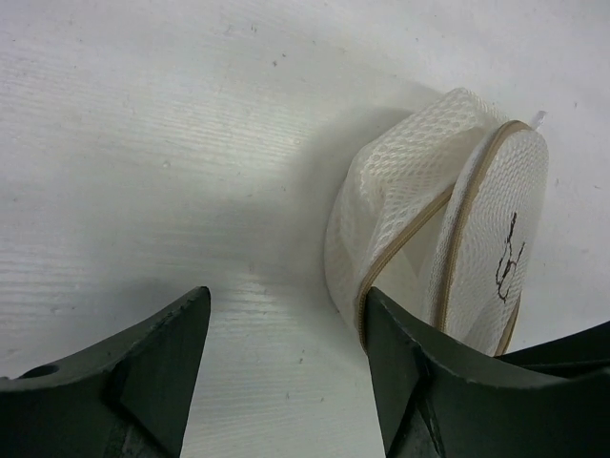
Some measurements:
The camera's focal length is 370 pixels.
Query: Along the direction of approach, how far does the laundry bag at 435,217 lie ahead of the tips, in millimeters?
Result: 31 mm
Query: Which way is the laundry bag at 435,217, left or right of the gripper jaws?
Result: Right
